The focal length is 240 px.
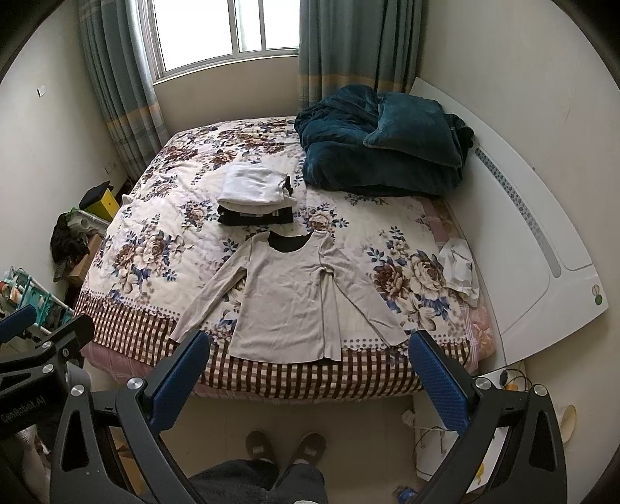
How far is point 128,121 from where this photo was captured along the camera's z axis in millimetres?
1305

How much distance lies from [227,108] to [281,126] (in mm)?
750

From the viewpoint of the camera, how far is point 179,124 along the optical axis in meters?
1.59

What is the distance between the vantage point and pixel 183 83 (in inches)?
50.59

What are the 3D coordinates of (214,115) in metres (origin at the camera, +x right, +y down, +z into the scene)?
(-0.777, -1.212, 1.570)

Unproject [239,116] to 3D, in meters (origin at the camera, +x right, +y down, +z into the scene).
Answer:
(-0.560, -1.180, 1.599)

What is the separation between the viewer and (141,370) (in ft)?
1.70

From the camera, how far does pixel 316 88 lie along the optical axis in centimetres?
138.2

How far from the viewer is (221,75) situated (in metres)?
1.29

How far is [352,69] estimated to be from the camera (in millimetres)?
1222

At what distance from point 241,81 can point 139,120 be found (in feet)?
3.30

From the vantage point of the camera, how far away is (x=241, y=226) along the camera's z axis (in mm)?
772

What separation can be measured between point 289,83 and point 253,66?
308 millimetres

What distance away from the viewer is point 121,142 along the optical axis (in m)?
1.37

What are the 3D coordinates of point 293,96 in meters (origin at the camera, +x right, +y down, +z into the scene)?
(-0.120, -1.233, 1.454)
